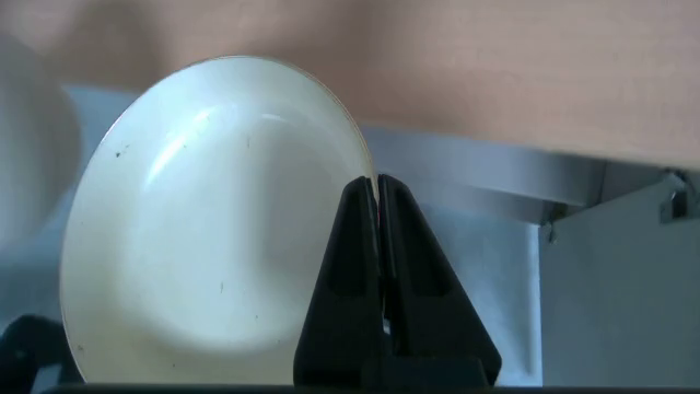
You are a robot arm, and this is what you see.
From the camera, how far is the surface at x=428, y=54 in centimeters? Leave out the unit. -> 24.3
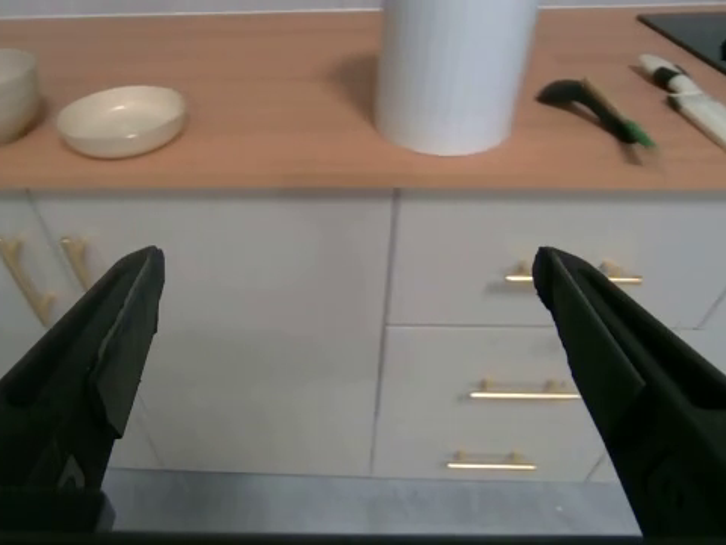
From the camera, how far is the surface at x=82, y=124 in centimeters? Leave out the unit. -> 47.2
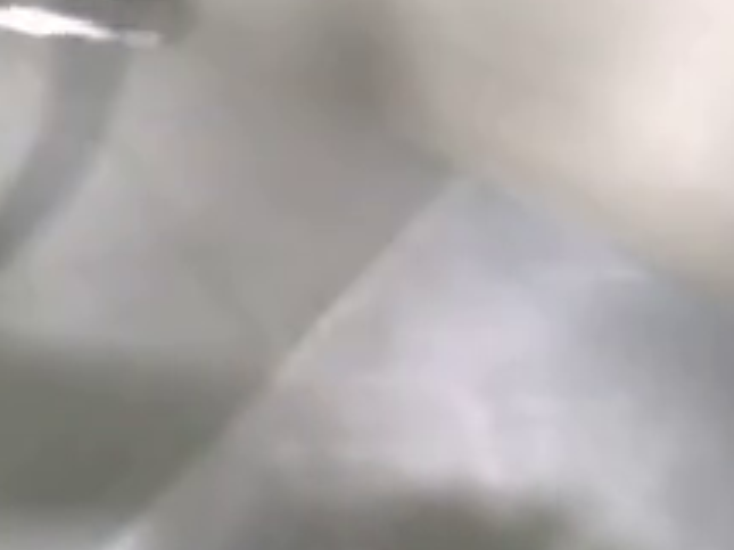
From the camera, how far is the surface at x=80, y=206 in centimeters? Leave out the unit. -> 99.5
